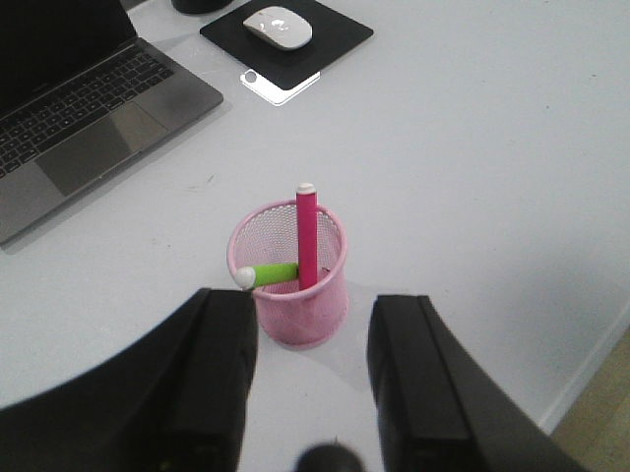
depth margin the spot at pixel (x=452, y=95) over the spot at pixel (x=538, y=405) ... 209 millimetres.
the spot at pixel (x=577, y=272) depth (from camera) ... 420 millimetres.
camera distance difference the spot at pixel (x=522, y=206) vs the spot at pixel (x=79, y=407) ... 398 millimetres.
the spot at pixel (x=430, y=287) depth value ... 428 millimetres.
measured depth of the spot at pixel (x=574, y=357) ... 379 millimetres.
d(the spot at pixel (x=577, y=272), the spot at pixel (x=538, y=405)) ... 124 millimetres.
